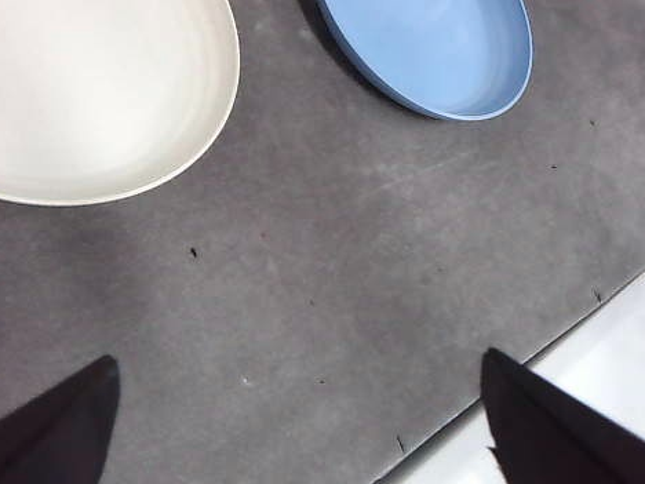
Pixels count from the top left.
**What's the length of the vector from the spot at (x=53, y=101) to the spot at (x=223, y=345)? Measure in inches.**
It's about 6.0 inches.

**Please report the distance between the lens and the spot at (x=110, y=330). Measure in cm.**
The depth is 29.8 centimetres.

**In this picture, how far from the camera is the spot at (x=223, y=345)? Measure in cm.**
It's 32.4 centimetres away.

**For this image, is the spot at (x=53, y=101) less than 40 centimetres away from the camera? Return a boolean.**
true

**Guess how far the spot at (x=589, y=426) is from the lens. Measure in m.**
Somewhere near 0.092 metres.

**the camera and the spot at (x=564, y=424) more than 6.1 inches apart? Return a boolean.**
false

